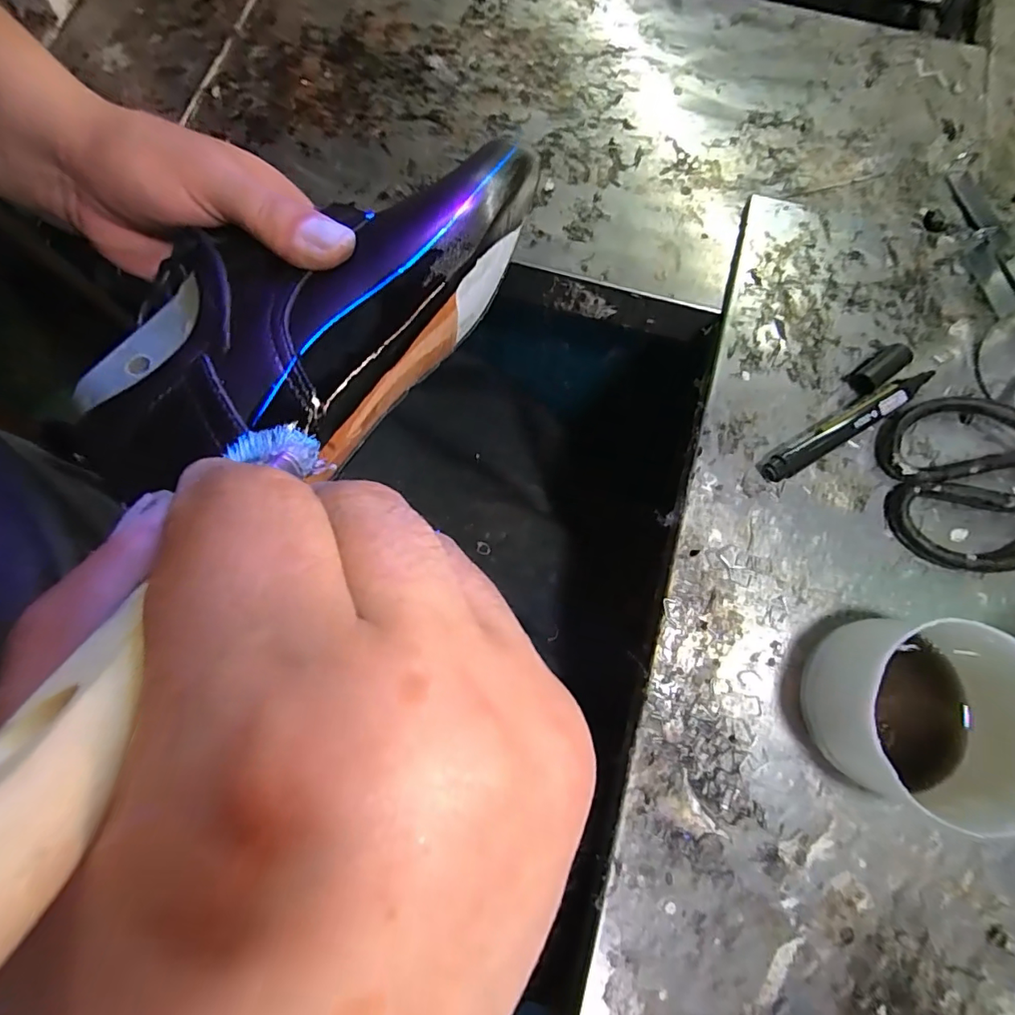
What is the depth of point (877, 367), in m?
0.311
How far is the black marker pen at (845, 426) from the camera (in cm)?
31.2
